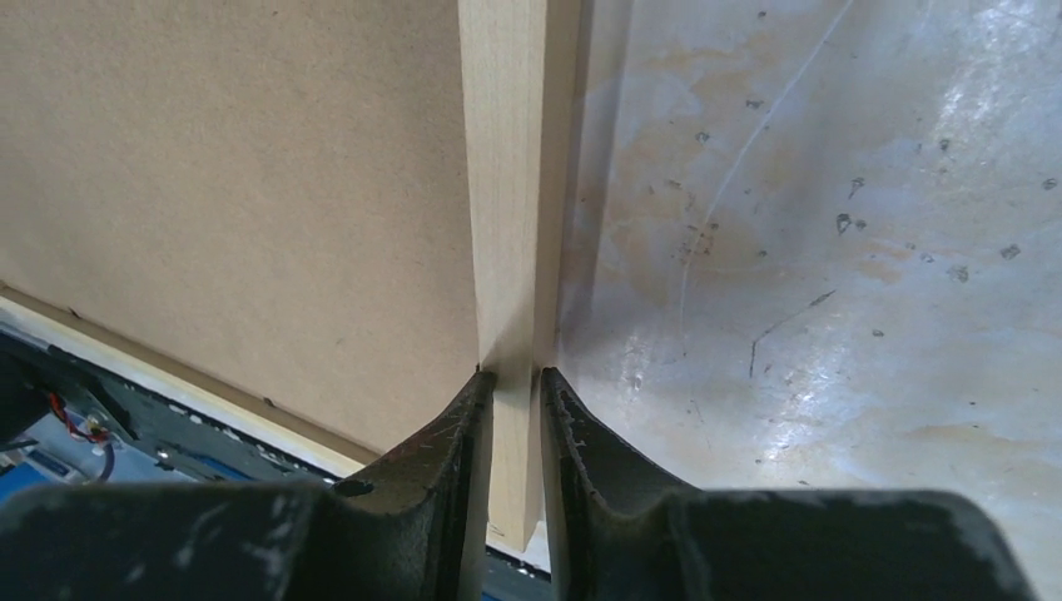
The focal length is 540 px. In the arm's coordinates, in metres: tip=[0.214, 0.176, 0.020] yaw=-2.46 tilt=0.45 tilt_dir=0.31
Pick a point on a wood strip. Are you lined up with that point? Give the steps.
Wood strip: pixel (517, 31)
Going straight down, the gripper lands at: (517, 378)
Offset right in the image ≈ 0.002 m
Offset up in the image ≈ 0.088 m
Image right, in the arm's axes = (cos(yaw), sin(yaw)) = (cos(-2.46), sin(-2.46)) = (-0.777, -0.630)
Image up, in the arm's axes = (-sin(yaw), cos(yaw)) = (0.630, -0.777)
Move = offset right × image right + offset up × image up = 0.002 × (-0.777, -0.630) + 0.088 × (0.630, -0.777) = (0.054, -0.070) m
New position = tip + move = (0.214, 0.176) + (0.054, -0.070) = (0.268, 0.106) m
Length of the move = √(0.054² + (-0.070)²) = 0.088 m
Lined up (within 0.02 m)? 0.088 ≥ 0.02, so no
